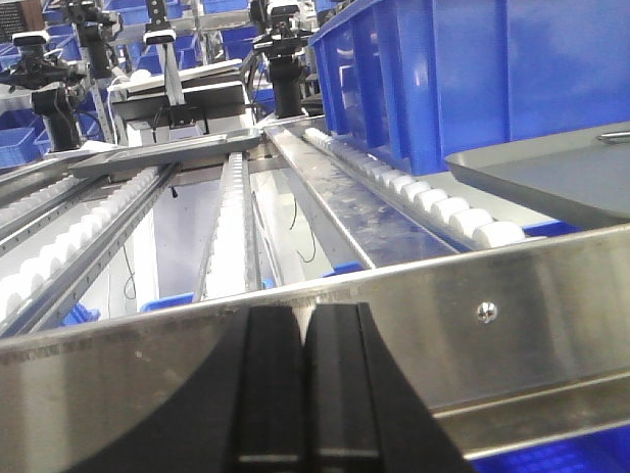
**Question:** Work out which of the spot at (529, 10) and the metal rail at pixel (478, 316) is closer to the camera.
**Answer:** the metal rail at pixel (478, 316)

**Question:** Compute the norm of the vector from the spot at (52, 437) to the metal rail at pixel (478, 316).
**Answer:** 17.1 cm

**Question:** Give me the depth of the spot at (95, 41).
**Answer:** 167.2 cm

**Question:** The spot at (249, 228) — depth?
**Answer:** 38.9 cm

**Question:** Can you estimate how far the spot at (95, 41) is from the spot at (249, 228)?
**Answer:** 160.0 cm

